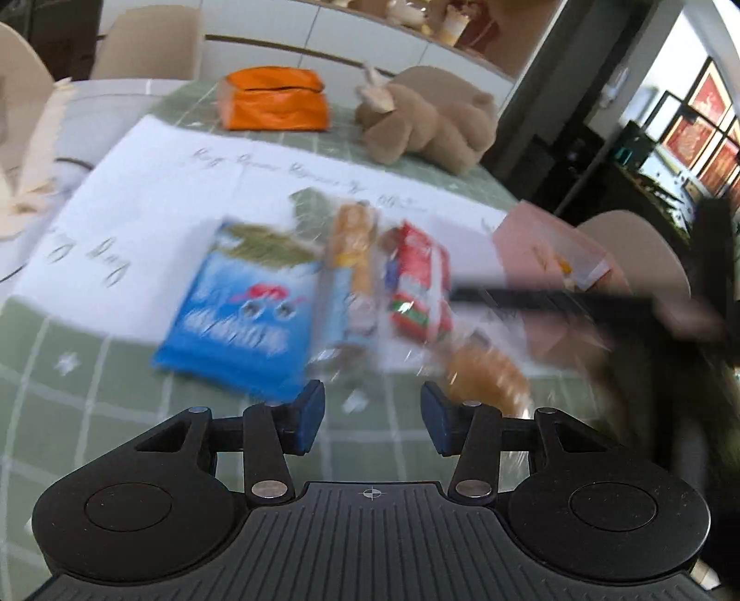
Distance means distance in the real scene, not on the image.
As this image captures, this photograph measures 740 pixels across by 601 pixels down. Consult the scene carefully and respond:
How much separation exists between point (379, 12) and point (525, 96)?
201.6 cm

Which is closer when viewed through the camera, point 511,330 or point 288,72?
point 511,330

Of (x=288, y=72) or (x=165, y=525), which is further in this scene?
(x=288, y=72)

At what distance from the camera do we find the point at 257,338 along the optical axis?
7.53 inches

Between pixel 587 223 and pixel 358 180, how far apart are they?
0.708 metres

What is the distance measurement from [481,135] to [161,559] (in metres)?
0.583

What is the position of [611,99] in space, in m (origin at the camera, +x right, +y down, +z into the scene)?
(1.567, -1.340, 1.534)

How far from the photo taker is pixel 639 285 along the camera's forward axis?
2.118 ft

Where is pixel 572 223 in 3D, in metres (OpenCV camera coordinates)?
(1.359, -0.549, 1.997)

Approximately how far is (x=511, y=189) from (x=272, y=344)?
92.37 inches

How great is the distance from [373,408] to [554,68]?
10.700 feet

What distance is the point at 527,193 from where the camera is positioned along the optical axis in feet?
6.617

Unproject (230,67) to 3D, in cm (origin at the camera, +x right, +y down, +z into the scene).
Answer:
(-48.4, -82.9, 92.1)

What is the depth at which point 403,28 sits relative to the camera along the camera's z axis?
0.918 meters

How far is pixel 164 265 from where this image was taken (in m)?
0.218

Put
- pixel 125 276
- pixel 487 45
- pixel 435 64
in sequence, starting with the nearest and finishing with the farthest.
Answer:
pixel 125 276 → pixel 435 64 → pixel 487 45

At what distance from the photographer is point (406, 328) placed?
0.244 m

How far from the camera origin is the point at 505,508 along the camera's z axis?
0.054m

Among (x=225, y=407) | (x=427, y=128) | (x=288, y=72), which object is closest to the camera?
(x=225, y=407)

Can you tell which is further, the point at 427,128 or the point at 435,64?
the point at 435,64

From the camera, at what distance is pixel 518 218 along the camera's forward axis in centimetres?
37.9

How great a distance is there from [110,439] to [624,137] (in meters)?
2.497

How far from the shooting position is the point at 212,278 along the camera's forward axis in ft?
0.677
